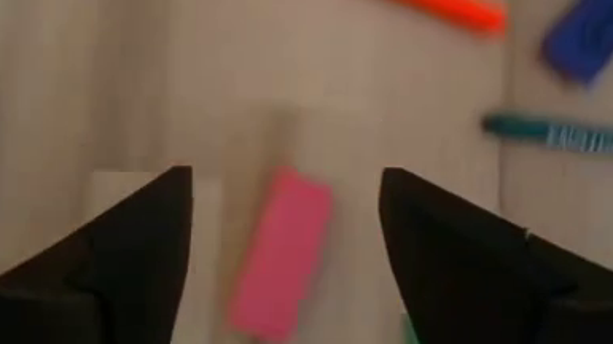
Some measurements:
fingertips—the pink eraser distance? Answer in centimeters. About 5.9 cm.
